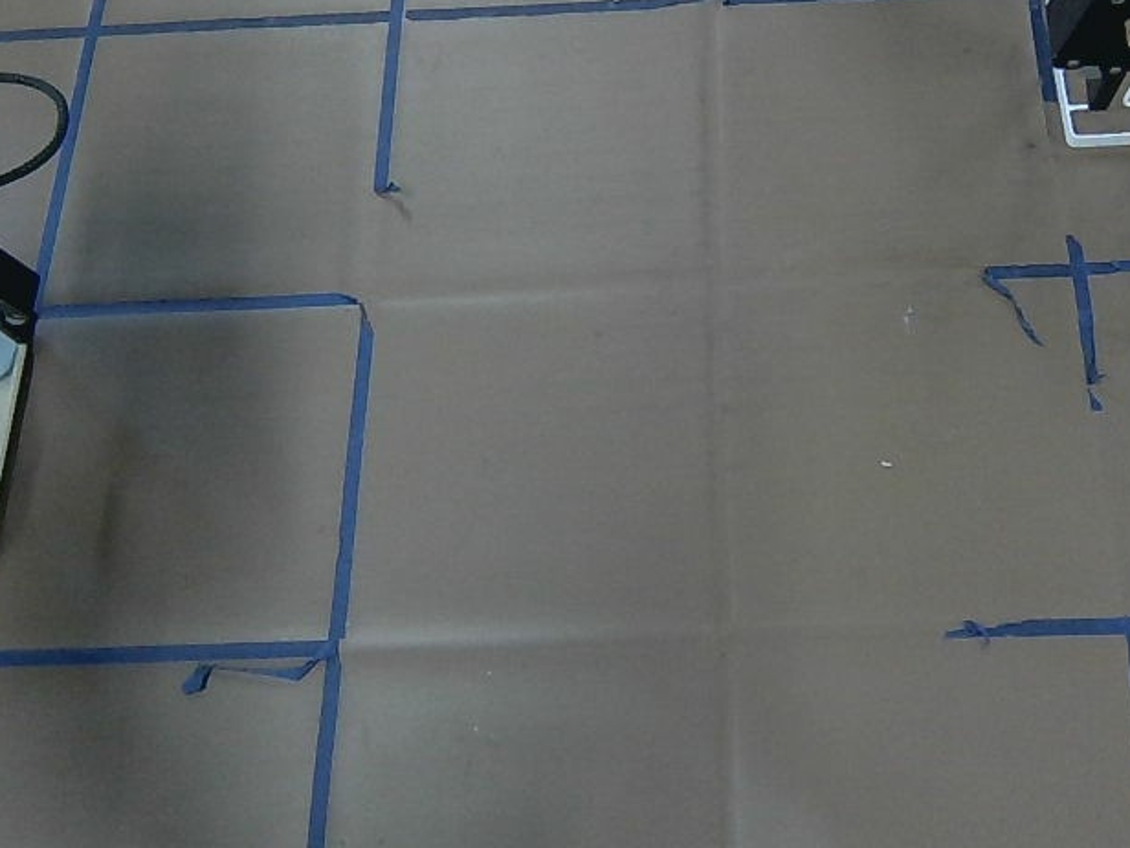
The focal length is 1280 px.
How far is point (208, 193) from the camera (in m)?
0.940
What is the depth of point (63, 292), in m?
0.908
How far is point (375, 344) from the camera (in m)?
0.878
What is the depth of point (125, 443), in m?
0.862
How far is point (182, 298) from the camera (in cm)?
90.4
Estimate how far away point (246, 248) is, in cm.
91.3
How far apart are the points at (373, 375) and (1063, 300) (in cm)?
46.9
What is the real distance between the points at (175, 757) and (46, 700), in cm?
9.5
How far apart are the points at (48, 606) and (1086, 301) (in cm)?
70.6
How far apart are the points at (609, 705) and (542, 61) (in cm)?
47.3
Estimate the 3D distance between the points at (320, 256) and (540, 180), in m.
0.165
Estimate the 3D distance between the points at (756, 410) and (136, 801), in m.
0.445
